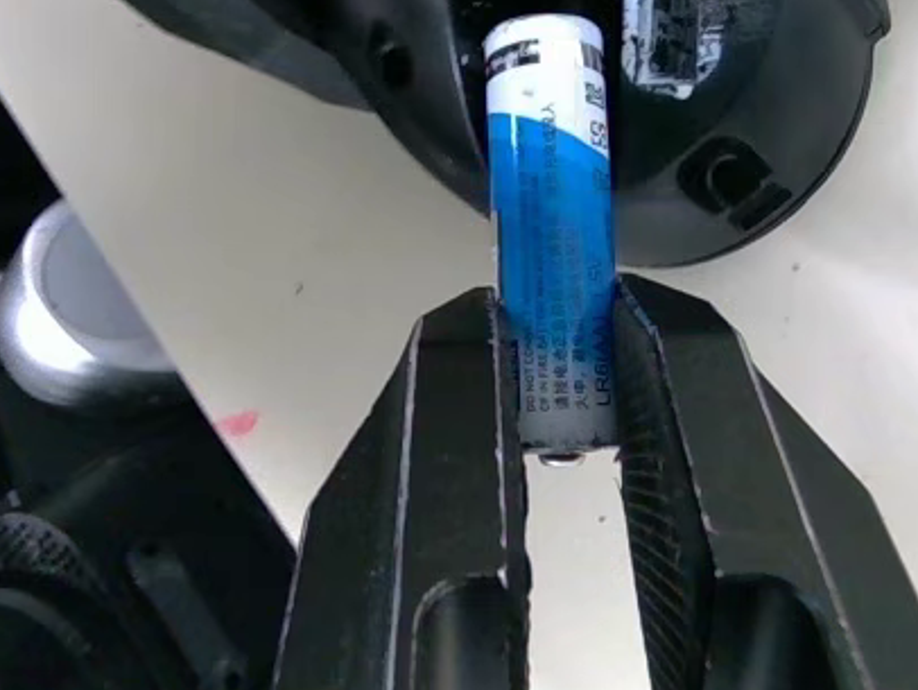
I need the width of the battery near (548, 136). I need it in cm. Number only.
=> 1.2
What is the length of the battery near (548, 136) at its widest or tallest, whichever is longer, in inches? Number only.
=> 1.9
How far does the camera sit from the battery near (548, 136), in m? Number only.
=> 0.096
